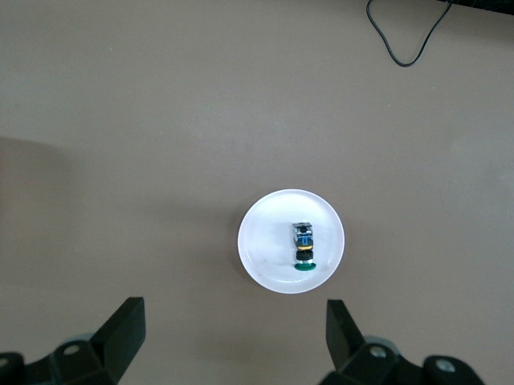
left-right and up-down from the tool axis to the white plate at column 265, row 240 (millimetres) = right: 26, down: 67
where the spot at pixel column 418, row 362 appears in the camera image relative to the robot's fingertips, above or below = below
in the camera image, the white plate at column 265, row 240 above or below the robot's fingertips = above
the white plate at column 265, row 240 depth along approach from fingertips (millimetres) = 380
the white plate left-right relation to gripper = right
